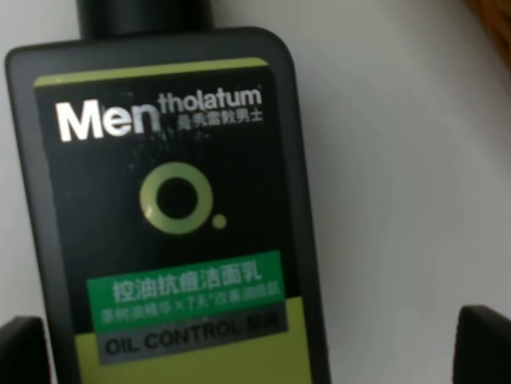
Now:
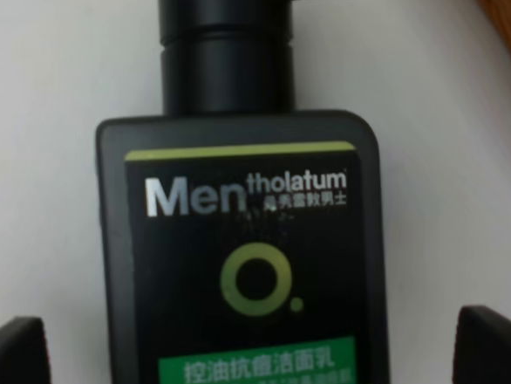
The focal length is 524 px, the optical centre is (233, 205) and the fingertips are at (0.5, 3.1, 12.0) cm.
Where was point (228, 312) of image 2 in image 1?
[151, 231]
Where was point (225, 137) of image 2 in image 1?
[135, 56]
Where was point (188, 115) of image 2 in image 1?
[100, 38]
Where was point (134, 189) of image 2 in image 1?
[45, 115]
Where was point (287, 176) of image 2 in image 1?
[199, 95]
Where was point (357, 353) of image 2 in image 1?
[284, 266]
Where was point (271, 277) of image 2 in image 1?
[192, 196]
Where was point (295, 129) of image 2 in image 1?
[206, 47]
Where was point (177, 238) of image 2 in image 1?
[93, 161]
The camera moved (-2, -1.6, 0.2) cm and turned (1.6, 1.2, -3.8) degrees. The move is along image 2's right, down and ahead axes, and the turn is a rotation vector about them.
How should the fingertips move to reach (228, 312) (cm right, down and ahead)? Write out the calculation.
In image 1: (151, 231)
Lens distortion: small
Corrected for the turn = (151, 231) rotated by (-1.6, -1.2, 3.8) degrees = (138, 240)
Disparity in x = 138 - 228 = -90 px
Pixels from centre = 138 - 233 = -95 px
Depth = (focal length × move right - pixels from centre × move ahead) / disparity = (524 × (-2) - (-95) × 0.2) / (-90) = (-1048 - (-19)) / (-90) = -1029 / (-90) = 11.4 cm
Right of the camera = (x - centre x) × depth / focal length = (228 - 233) × 11.4 / 524 = -0.1 cm
Down from the camera = (y - centre y) × depth / focal length = (312 - 205) × 11.4 / 524 = 2.3 cm
From the fingertips = (right, down, depth) - fingertips = (-0.1, 2.3, 11.4) - (0.5, 3.1, 12.0) = (-0.6, -0.8, -0.6) cm
Between the fingers? yes
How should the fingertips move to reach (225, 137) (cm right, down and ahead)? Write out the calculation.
In image 1: (135, 56)
Lens distortion: small
Corrected for the turn = (135, 56) rotated by (-1.6, -1.2, 3.8) degrees = (134, 65)
Disparity in x = 134 - 225 = -91 px
Pixels from centre = 134 - 233 = -99 px
Depth = (focal length × move right - pixels from centre × move ahead) / disparity = (524 × (-2) - (-99) × 0.2) / (-91) = (-1048 - (-19.8)) / (-91) = -1028.2 / (-91) = 11.3 cm
Right of the camera = (x - centre x) × depth / focal length = (225 - 233) × 11.3 / 524 = -0.2 cm
Down from the camera = (y - centre y) × depth / focal length = (137 - 205) × 11.3 / 524 = -1.5 cm
From the fingertips = (right, down, depth) - fingertips = (-0.2, -1.5, 11.3) - (0.5, 3.1, 12.0) = (-0.7, -4.6, -0.7) cm
Between the fingers? no
